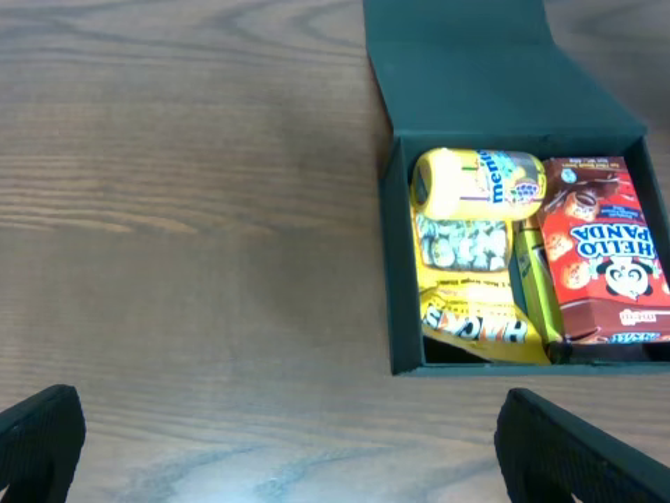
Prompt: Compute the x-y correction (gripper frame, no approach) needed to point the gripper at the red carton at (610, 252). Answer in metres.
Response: The alignment correction needed for the red carton at (610, 252) in the end effector's frame is 0.23 m to the right and 0.07 m down.

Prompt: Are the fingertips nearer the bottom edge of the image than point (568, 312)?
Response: Yes.

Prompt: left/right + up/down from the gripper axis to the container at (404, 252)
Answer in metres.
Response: The alignment correction needed for the container at (404, 252) in the gripper's own frame is 0.09 m to the right and 0.08 m down.

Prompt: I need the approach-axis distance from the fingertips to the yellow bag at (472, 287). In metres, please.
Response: Approx. 0.24 m.

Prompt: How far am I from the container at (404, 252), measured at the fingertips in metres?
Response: 0.27 m away.

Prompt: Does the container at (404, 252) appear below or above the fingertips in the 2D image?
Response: In the 2D image, the container at (404, 252) is above the fingertips.

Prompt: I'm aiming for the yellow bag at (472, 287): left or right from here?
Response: I'd say right.

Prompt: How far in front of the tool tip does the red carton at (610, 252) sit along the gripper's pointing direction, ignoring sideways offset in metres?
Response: About 0.22 m.

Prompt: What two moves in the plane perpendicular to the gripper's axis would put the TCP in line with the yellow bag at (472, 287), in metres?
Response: You'd move 0.15 m to the right and 0.11 m down.

